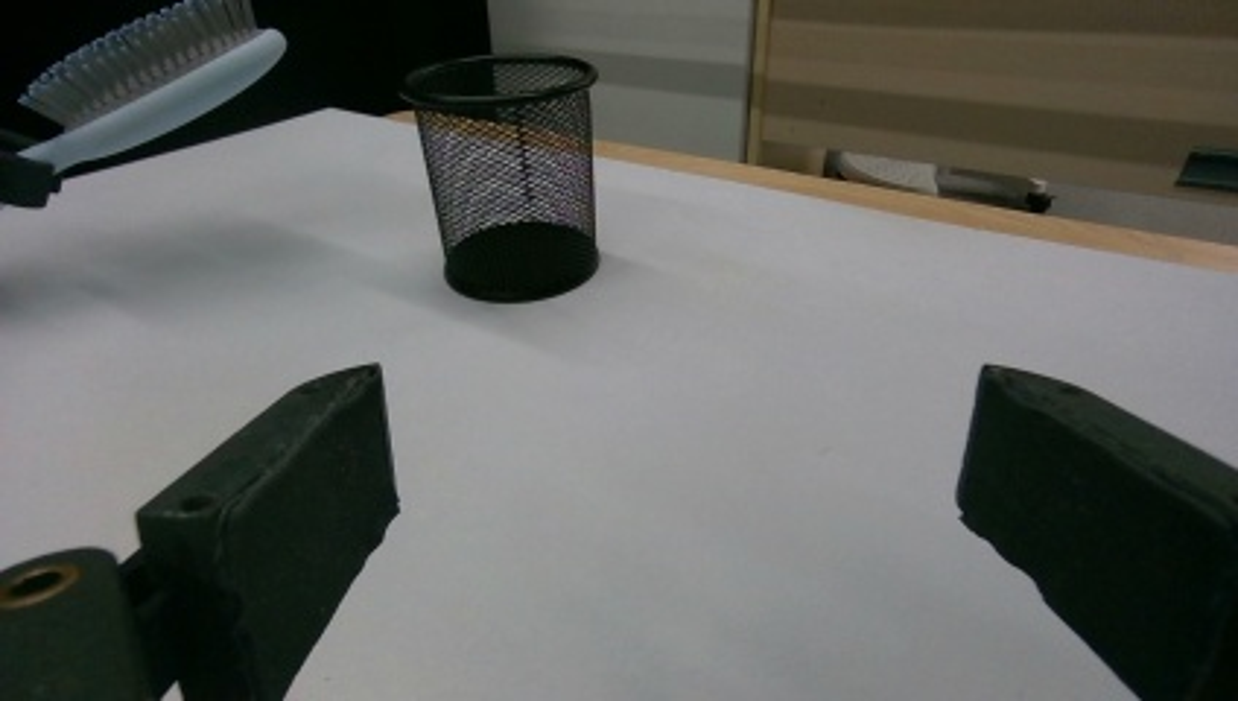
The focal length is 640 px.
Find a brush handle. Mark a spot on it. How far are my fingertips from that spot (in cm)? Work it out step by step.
Where the fingertips would meet: pixel (667, 386), depth ≈ 11.2 cm
Brush handle: pixel (202, 89), depth ≈ 30.0 cm
Forward = object depth - fingertip depth = 30.0 - 11.2 = 18.8 cm
Right of the fingertips ≈ -20.6 cm
Down from the fingertips ≈ -13.1 cm
Straight-line distance = sqrt(forward^2 + right^2 + down^2) = sqrt(18.8^2 + (-20.6)^2 + (-13.1)^2) = 30.8 cm
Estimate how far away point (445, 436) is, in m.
0.23
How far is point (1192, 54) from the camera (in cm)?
101.1
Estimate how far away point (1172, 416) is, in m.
0.23
